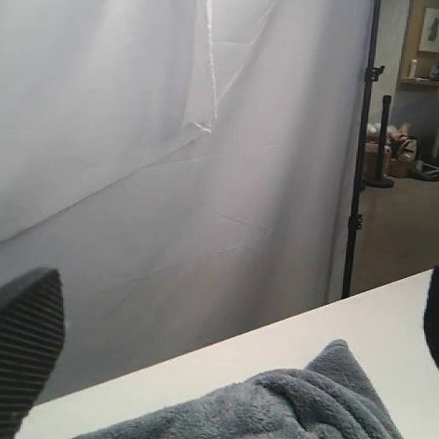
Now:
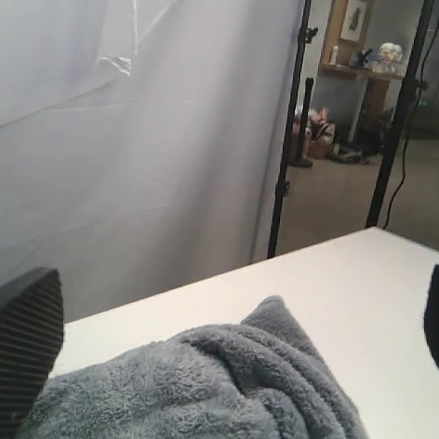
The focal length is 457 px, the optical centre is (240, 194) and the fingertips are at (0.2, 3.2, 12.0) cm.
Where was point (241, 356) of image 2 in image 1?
[302, 397]
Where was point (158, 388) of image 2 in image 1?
[238, 420]
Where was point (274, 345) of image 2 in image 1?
[331, 388]
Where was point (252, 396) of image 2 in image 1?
[310, 430]
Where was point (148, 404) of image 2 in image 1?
[231, 432]
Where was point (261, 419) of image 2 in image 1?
out of view
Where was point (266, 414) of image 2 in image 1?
out of view
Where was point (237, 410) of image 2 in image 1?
out of view
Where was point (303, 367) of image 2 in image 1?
[354, 408]
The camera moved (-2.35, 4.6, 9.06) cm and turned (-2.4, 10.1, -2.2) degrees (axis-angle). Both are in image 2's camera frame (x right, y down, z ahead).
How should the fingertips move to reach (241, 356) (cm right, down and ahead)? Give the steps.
Match in image 1: (302, 397)
Lens distortion: small
Without the rotation = (302, 397) rotated by (2.4, -10.1, 2.2) degrees = (213, 374)
Parallax in x = 213 - 241 = -28 px
Pixels from centre = 213 - 240 = -27 px
Depth = (focal length · move right - pixels from centre · move ahead) / parallax = (457 · (-2.35) - (-27) · 9.06) / (-28) = (-1073.95 - (-244.62)) / (-28) = -829.33 / (-28) = 29.6 cm
Right of the camera = (x - centre x) · depth / focal length = (241 - 240) · 29.6 / 457 = 0.1 cm
Down from the camera = (y - centre y) · depth / focal length = (356 - 194) · 29.6 / 457 = 10.5 cm
From the fingertips = (right, down, depth) - fingertips = (0.1, 10.5, 29.6) - (0.2, 3.2, 12.0) = (-0.1, 7.3, 17.6) cm
Is that point where the fingertips would close? no
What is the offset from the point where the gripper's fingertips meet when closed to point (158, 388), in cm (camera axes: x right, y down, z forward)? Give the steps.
Match in image 1: (238, 420)
Lens distortion: small, but the shift is too small to rely on once the turn is undone
Depth by eye ≈ 25.1 cm
Right of the camera ≈ -4.5 cm
Down from the camera ≈ 10.5 cm
From the fingertips = (right, down, depth) - fingertips = (-4.5, 10.5, 25.1) - (0.2, 3.2, 12.0) = (-4.7, 7.3, 13.1) cm
Is that point where the fingertips would close? no
